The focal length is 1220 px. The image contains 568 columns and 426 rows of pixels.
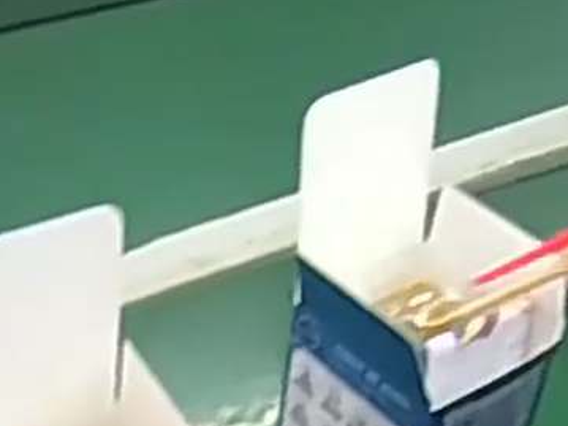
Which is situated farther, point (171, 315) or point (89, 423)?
point (171, 315)

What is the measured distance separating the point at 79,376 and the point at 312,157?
131 millimetres

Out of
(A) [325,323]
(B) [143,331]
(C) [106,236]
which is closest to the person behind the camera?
(C) [106,236]

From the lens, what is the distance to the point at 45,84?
1025mm

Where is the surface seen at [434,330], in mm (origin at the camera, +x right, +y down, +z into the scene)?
(61, 48, 512)

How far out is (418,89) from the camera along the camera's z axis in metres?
0.537

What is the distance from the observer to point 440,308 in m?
0.523

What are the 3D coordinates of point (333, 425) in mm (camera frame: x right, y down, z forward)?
(21, 92, 545)

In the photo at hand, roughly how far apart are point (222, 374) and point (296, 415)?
21.7 centimetres

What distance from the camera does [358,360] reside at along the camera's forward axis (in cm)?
51.7

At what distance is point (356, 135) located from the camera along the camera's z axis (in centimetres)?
51.8

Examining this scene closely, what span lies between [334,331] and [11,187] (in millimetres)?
567

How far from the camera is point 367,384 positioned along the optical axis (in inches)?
20.29

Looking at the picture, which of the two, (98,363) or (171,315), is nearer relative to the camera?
(98,363)

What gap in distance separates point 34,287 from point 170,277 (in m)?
0.249

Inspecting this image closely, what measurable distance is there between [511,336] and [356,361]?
0.231 feet

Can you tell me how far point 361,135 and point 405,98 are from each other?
0.099 feet

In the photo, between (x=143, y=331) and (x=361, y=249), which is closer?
(x=361, y=249)

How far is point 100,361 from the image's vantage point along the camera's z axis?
0.455 meters

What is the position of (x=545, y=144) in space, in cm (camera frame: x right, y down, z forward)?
(16.6, -4.4, 79.2)

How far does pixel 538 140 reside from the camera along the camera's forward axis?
0.792 m

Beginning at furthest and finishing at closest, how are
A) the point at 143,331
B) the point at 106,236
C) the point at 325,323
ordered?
1. the point at 143,331
2. the point at 325,323
3. the point at 106,236

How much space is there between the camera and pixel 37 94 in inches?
40.07
